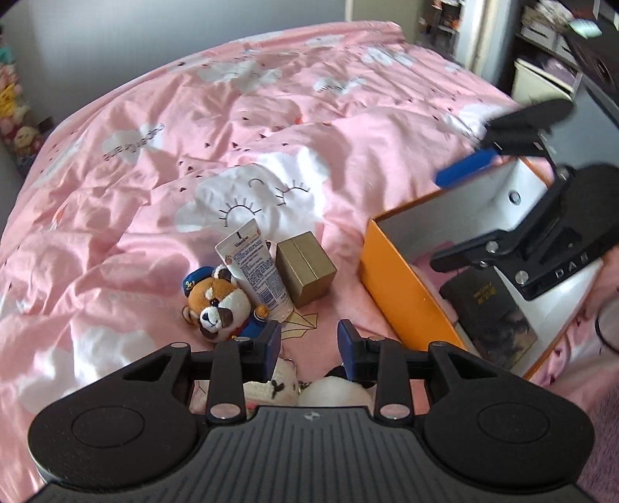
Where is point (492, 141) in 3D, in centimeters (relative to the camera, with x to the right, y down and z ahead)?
(14.7, -9.5, 18.7)

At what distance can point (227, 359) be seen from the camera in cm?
8.8

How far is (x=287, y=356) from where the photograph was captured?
0.31 meters

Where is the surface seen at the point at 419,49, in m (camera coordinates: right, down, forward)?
(0.457, -0.877, 0.913)

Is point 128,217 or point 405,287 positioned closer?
point 405,287

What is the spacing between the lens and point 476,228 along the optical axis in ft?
1.33

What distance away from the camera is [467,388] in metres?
0.06

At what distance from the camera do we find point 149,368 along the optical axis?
0.08 m

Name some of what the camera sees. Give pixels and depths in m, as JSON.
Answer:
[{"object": "bed", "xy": [270, 128], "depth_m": 0.504}, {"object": "container", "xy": [406, 293], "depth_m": 0.266}, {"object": "black box", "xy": [488, 305], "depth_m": 0.288}, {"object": "pink duvet", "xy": [270, 154], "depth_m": 0.426}]

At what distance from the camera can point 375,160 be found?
1.369ft

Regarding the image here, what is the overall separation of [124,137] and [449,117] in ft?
2.41

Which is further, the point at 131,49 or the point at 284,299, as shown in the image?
the point at 131,49

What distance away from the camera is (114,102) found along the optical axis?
1.754ft

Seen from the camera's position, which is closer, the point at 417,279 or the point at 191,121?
the point at 417,279

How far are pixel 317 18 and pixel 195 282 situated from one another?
222.6 centimetres

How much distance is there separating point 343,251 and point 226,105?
0.47m

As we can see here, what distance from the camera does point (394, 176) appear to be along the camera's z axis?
39.9 cm

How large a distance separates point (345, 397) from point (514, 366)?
22.0 centimetres
